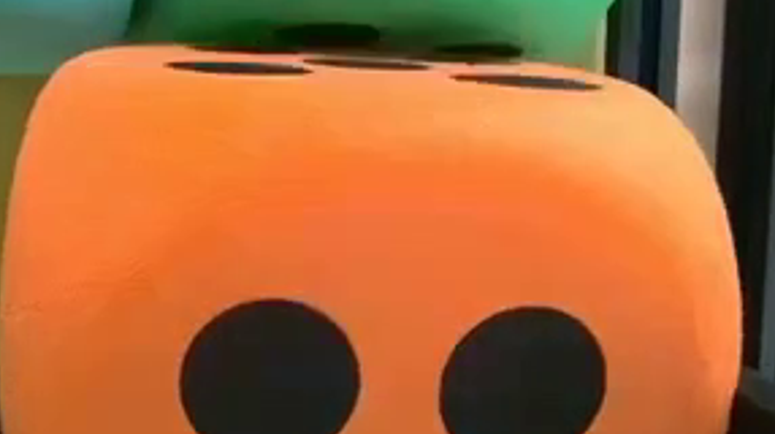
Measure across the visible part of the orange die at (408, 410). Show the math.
Physical size ≈ 7.7 cm
Edges: (0, 390), (722, 427)
Apparent size = sqrt((722 - 0)^2 + (427 - 390)^2) = 723 px
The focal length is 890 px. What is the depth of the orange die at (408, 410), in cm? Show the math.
Distance = focal length * physical size / apparent size = 890 * 7.7 / 723 = 9.5 cm
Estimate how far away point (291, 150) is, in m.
0.087
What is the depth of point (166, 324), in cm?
8.8
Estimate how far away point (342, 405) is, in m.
0.091
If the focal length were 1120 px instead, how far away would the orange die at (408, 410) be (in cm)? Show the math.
Distance = focal length * physical size / apparent size = 1120 * 7.7 / 723 = 11.9 cm
